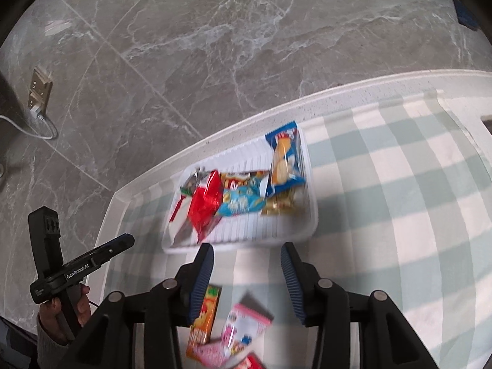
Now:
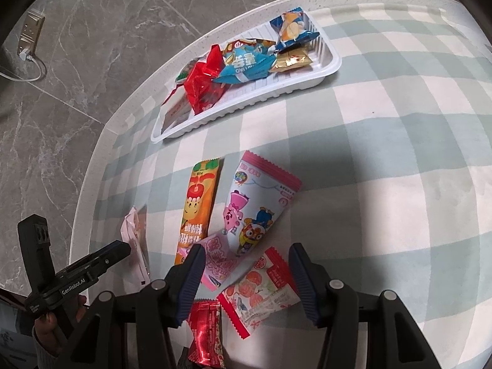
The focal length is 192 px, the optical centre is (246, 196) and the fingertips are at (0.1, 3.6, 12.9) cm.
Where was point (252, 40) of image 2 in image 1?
[247, 174]
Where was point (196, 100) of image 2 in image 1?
[199, 226]
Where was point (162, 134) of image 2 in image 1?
[171, 249]
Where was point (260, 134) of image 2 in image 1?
[248, 273]
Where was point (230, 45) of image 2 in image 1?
[227, 181]
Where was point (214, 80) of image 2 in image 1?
[213, 215]
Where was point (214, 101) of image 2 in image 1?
[214, 227]
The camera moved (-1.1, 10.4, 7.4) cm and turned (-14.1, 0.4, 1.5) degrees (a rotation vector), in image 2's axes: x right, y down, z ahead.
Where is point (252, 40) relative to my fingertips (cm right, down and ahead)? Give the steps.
Match in image 1: (247, 174)
Lens distortion: too large to triangulate
Estimated depth ~ 18.6 cm
Right of the camera ~ 0.8 cm
Down from the camera ~ -20.0 cm
From the fingertips = (right, down, depth) - fingertips = (0.8, -20.0, 18.6) - (0.1, 3.6, 12.9) = (0.7, -23.6, 5.7) cm
Would the fingertips close on that exact spot? no
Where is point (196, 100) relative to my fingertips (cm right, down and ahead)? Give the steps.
Match in image 1: (199, 226)
Lens distortion: too large to triangulate
Estimated depth ~ 20.9 cm
Right of the camera ~ -6.1 cm
Down from the camera ~ -11.8 cm
From the fingertips = (right, down, depth) - fingertips = (-6.1, -11.8, 20.9) - (0.1, 3.6, 12.9) = (-6.2, -15.4, 8.0) cm
Would the fingertips close on that exact spot? no
